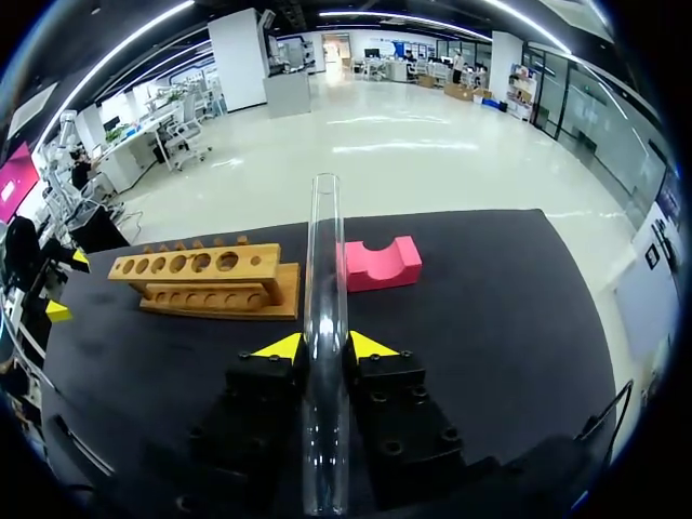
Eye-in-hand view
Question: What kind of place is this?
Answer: It is a large, brightly lit open office or lab with a shiny pale floor.

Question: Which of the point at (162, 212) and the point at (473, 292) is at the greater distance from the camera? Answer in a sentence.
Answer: Of the point at (162, 212) and the point at (473, 292), the camera is farther from the point at (162, 212).

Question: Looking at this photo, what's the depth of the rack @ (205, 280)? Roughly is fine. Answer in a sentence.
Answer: The camera sees the rack @ (205, 280) at a depth of 176 millimeters.

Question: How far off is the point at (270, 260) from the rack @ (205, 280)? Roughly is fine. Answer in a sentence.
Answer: As the crow flies, the rack @ (205, 280) to the point at (270, 260) is 62 millimeters.

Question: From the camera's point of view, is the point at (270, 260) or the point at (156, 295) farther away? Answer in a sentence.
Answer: In terms of distance to the camera, between the point at (156, 295) and the point at (270, 260) the larger belongs to the point at (156, 295).

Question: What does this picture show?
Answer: A gripper with yellow fingertips holds a clear glass tube over a dark table with a wooden rack and a pink block on it, in a large office.

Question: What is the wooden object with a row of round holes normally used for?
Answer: Holding test tubes upright

